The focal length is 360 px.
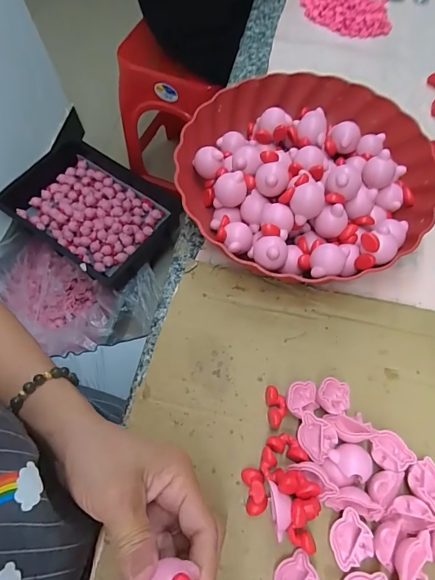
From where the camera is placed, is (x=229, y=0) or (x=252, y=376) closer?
(x=252, y=376)

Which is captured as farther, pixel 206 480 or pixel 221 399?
pixel 221 399

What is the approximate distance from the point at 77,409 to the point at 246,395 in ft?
0.425

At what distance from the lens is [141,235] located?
1103 millimetres

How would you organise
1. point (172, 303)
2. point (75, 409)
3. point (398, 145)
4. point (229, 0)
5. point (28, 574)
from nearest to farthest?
1. point (28, 574)
2. point (75, 409)
3. point (172, 303)
4. point (398, 145)
5. point (229, 0)

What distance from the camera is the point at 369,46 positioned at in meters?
0.516

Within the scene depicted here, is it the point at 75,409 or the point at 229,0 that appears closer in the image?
the point at 75,409

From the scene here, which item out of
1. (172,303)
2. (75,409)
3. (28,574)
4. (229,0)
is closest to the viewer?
(28,574)

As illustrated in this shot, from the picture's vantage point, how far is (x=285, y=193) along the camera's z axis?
1.019 ft

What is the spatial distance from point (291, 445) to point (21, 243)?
110.5 centimetres

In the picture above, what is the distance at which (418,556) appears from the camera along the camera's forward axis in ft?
0.730

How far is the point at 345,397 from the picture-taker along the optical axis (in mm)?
281

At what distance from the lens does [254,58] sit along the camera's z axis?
0.511 metres

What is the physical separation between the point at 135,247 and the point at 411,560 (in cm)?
97.8

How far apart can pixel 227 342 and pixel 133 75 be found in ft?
2.889

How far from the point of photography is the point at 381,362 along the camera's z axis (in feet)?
0.988

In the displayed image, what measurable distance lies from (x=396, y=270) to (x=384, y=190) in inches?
3.16

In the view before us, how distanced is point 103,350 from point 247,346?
23.5 cm

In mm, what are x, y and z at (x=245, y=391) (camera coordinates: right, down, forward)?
(23, 86, 294)

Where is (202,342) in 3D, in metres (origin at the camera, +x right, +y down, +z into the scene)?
(-0.013, 0.047, 0.314)

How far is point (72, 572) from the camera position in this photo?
197 mm

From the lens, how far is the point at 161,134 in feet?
5.234

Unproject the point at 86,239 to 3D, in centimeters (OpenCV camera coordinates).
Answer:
(-38.5, -14.4, 108.8)
